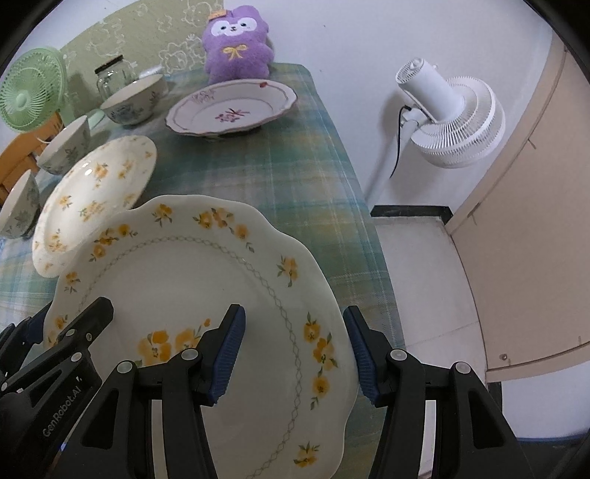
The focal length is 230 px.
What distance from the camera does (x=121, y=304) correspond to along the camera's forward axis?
4.74 inches

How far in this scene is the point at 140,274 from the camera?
0.131 m

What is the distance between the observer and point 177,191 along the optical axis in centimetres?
20.8

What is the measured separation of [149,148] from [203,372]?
241mm

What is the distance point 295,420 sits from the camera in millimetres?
84

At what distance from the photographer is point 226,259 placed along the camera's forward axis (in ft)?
0.441

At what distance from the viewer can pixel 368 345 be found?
80 millimetres

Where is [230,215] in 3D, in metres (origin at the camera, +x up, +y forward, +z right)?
(0.014, 0.131, -0.038)

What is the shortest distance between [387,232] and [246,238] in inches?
42.01

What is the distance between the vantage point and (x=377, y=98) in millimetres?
553

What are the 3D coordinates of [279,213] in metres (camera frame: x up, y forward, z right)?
(0.022, 0.195, -0.013)

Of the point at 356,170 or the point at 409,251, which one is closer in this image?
the point at 356,170

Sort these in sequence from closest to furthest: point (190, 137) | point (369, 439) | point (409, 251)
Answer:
point (369, 439) → point (190, 137) → point (409, 251)

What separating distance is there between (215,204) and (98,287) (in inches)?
4.42

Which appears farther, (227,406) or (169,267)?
(169,267)

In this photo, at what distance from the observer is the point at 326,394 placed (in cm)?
8.3

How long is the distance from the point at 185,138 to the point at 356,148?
61.6cm

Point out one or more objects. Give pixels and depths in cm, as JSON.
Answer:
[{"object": "floor", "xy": [424, 276], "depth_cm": 96.2}]
